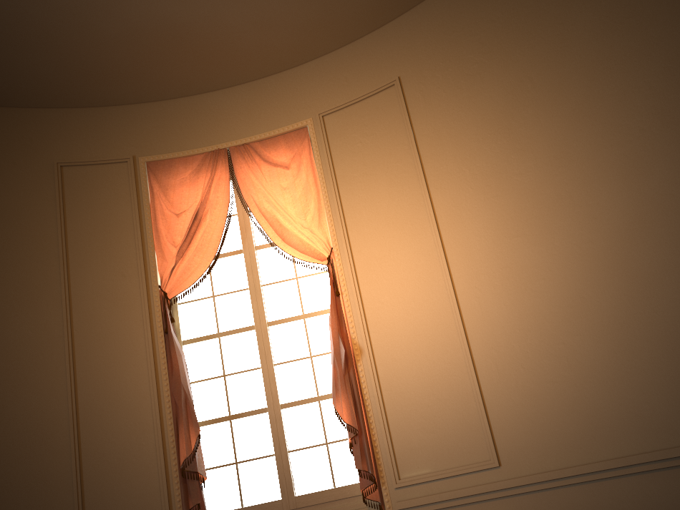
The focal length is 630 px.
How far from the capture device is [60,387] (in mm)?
4297

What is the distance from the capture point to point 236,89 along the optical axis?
17.2ft

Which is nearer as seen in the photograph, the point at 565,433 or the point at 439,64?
the point at 565,433

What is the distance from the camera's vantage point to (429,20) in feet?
15.3

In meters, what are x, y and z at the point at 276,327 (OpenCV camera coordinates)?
(-0.47, 0.54, 4.74)

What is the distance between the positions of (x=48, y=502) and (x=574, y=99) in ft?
13.4

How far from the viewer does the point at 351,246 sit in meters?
4.56

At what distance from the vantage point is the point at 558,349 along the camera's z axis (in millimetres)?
3664

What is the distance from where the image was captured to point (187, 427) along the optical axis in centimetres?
418

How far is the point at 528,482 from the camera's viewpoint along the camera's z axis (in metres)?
3.59

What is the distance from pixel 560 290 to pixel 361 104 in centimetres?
209

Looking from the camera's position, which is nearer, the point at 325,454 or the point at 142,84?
the point at 325,454

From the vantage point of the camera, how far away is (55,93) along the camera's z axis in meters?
4.94

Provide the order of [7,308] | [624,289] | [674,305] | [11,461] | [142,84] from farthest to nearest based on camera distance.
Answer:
[142,84] → [7,308] → [11,461] → [624,289] → [674,305]

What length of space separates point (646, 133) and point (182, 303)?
3.37 metres

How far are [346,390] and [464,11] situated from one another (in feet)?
9.01

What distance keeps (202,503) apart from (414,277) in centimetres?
206

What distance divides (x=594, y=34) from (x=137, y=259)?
134 inches

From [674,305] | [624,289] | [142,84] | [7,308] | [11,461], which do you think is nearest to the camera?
[674,305]

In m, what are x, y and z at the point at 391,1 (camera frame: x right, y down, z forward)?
(0.37, -1.84, 4.68)

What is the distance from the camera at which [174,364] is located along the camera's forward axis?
436cm

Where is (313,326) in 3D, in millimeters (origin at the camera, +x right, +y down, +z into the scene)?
(-199, 533, 4708)

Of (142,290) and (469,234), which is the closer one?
(469,234)
